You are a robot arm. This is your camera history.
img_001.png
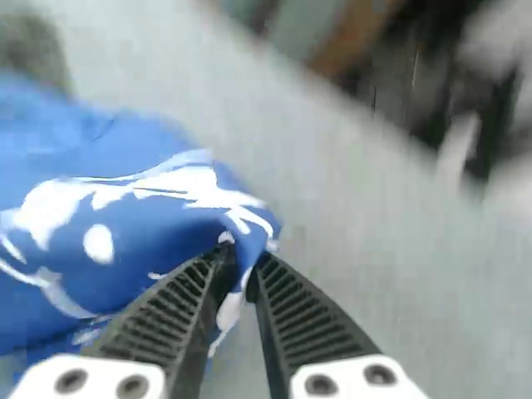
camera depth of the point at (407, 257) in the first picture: 35.9cm
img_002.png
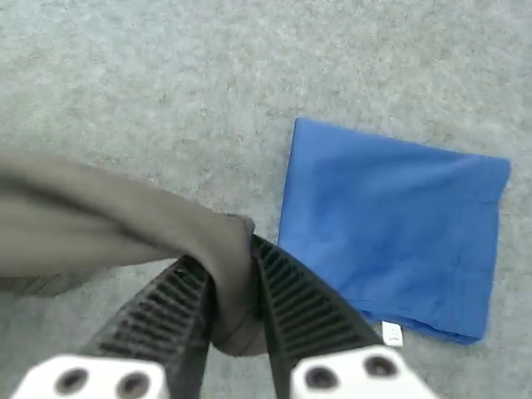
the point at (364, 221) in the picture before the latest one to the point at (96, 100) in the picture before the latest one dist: 26.9cm
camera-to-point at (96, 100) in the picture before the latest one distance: 33.7cm
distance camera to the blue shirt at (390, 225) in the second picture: 28.7cm
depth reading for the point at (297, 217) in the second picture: 27.5cm
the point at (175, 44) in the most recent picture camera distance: 30.6cm
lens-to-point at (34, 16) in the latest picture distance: 29.2cm
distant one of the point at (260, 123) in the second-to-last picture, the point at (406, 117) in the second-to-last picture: The point at (406, 117) in the second-to-last picture
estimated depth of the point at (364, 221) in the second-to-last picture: 36.1cm
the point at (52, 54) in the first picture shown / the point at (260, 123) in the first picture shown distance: 19.8cm
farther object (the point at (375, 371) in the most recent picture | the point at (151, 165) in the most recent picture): The point at (151, 165) in the most recent picture
